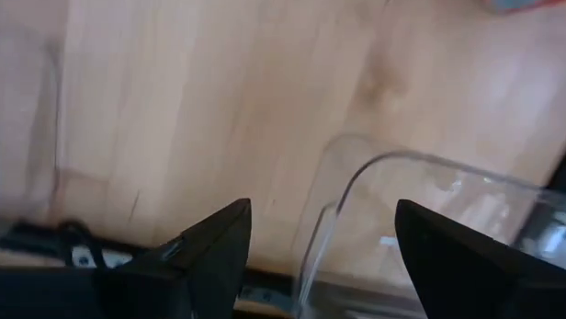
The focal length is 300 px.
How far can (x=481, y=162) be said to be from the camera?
28.7 centimetres

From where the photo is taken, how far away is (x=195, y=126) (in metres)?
0.26

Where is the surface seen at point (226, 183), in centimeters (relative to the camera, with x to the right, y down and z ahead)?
(-5.2, 2.2, 27.3)

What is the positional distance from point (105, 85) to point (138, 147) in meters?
0.06

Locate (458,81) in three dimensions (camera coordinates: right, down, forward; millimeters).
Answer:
(157, -70, 263)

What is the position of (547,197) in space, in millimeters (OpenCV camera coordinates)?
(279, 40, 306)

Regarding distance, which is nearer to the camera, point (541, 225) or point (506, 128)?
point (506, 128)

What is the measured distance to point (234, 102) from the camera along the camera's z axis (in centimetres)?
25.3

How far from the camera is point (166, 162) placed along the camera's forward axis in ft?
0.86

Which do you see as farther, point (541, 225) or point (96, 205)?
point (541, 225)

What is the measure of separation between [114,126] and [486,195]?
360mm

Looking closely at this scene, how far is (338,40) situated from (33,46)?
238 millimetres

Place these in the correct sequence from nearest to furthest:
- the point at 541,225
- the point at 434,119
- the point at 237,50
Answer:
the point at 237,50, the point at 434,119, the point at 541,225

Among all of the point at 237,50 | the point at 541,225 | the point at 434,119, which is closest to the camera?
the point at 237,50

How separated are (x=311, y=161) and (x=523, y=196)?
229 millimetres

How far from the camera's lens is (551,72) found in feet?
0.88

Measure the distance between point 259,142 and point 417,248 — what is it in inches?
7.59

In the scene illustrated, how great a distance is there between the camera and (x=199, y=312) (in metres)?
0.07

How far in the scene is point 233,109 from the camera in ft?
0.84

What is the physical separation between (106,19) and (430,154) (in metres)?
0.30

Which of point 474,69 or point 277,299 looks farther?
point 277,299

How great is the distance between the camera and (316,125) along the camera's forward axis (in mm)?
264

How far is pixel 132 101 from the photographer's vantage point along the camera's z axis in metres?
0.25
